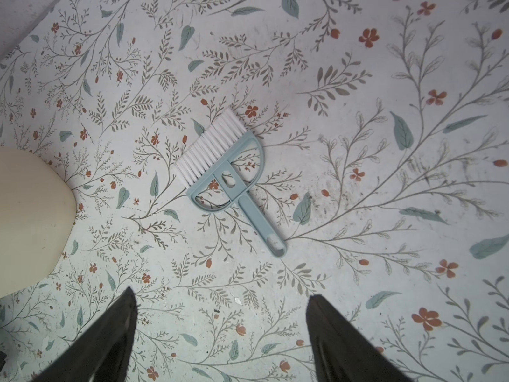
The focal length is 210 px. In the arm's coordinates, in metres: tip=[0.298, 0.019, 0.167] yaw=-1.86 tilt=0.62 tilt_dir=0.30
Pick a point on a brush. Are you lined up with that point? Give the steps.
Brush: at (259, 225)
Going straight down, the gripper lands at: (272, 240)
Gap right in the picture: about -0.015 m
Gap up in the picture: about 0.014 m
Picture right, in the arm's axes = (cos(yaw), sin(yaw)) = (cos(-1.86), sin(-1.86)) = (-0.285, -0.958)
Picture up, in the arm's axes = (-sin(yaw), cos(yaw)) = (0.958, -0.285)
Move = gap right * picture right + gap up * picture up = -0.015 * (-0.285, -0.958) + 0.014 * (0.958, -0.285) = (0.018, 0.010) m
New position = tip + move = (0.298, 0.019) + (0.018, 0.010) = (0.316, 0.029) m
Length of the move = sqrt(0.018^2 + 0.010^2) = 0.021 m
Lined up (within 0.02 m)? 0.021 >= 0.02, so no
